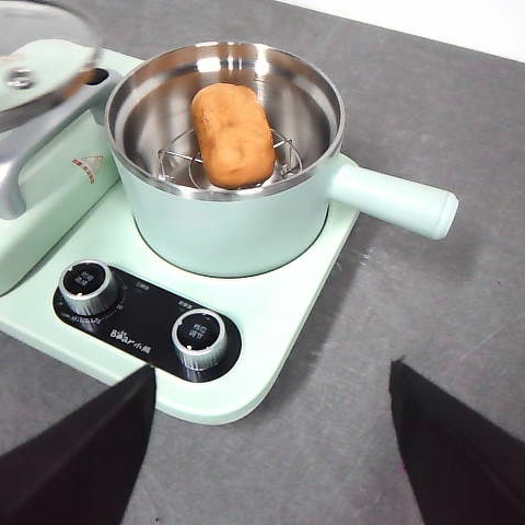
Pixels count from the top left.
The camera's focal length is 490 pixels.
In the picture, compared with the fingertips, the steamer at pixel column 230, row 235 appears higher.
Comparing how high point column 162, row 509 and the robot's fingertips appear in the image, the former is lower.
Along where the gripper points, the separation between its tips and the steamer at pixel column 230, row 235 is 19 centimeters.
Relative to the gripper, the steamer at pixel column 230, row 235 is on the left.
